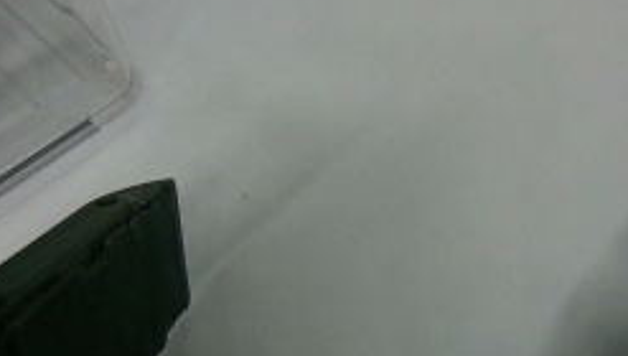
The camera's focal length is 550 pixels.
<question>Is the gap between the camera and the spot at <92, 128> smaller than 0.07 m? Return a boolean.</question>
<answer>False</answer>
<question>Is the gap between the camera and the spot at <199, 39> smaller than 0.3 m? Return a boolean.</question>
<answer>True</answer>
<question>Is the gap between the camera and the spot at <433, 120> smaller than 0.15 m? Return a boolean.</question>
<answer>True</answer>
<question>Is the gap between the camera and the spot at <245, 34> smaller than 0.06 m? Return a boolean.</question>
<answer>False</answer>
